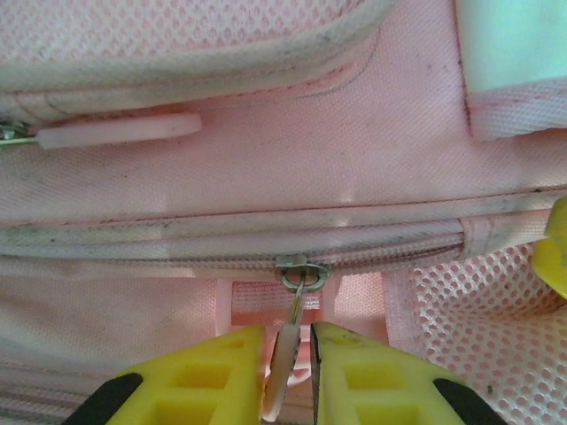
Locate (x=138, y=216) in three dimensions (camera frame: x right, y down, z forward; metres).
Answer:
(-0.036, 0.001, 0.089)

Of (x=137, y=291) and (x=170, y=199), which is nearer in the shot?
(x=170, y=199)

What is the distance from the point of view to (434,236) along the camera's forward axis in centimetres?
8.1

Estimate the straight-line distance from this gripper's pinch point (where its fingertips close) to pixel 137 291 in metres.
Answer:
0.05

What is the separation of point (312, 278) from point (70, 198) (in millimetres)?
66

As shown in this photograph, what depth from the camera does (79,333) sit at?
0.11 m

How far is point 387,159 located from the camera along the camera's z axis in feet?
0.27

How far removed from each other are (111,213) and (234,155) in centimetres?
3.5

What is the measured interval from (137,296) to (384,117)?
9.2 centimetres

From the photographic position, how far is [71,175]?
0.290ft

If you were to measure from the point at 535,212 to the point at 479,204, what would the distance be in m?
0.01

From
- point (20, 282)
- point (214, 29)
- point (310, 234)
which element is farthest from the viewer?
point (20, 282)

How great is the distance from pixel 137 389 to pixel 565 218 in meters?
0.09

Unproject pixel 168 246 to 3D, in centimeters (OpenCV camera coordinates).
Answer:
(-2.9, 0.9, 9.0)

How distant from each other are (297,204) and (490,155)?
4.6 cm

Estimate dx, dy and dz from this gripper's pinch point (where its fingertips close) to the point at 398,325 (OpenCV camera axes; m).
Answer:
(0.036, 0.000, 0.015)

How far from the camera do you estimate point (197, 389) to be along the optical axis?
62mm

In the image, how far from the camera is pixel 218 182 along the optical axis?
0.09 meters

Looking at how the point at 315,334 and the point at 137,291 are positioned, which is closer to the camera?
the point at 315,334

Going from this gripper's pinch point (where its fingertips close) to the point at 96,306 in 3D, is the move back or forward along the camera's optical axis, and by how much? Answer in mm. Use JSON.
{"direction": "forward", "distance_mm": 20}

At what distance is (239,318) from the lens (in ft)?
0.34

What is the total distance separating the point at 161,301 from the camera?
0.11 metres

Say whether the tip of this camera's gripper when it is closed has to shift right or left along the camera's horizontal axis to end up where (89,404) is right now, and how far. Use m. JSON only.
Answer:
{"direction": "left", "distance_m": 0.033}

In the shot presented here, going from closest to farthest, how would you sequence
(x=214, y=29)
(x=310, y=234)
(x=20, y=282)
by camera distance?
1. (x=214, y=29)
2. (x=310, y=234)
3. (x=20, y=282)

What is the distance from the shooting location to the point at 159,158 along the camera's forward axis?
0.287 feet

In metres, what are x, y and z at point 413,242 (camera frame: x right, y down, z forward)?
(0.032, 0.007, 0.083)

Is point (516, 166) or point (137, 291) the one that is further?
point (137, 291)
